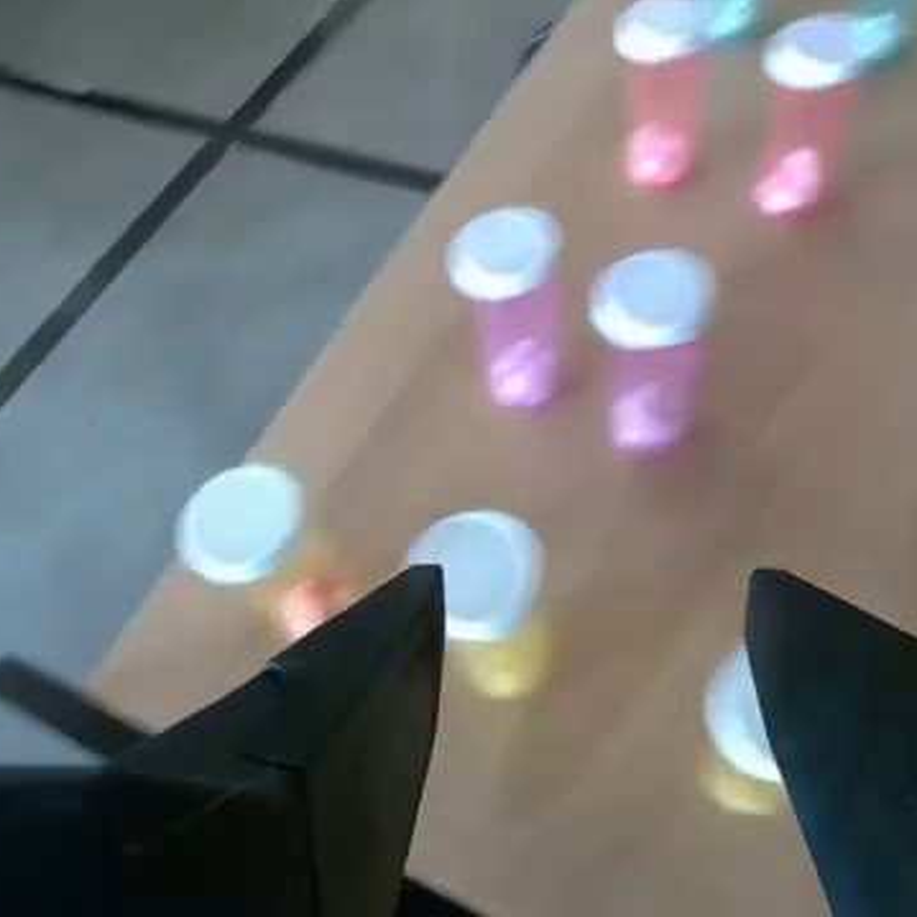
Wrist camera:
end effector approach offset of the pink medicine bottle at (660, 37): 0.197 metres
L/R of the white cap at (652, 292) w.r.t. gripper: right
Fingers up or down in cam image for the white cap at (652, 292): up
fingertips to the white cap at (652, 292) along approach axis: 0.109 metres
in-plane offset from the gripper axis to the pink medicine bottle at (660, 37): 0.029 metres to the right, 0.094 metres up
